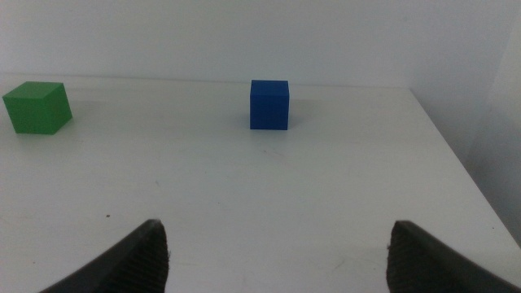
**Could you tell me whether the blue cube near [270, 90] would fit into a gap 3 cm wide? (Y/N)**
N.

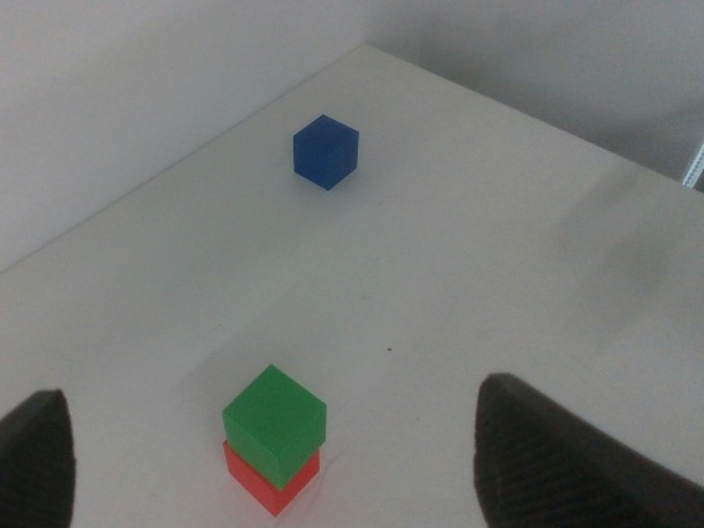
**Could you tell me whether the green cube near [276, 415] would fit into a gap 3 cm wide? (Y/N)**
N.

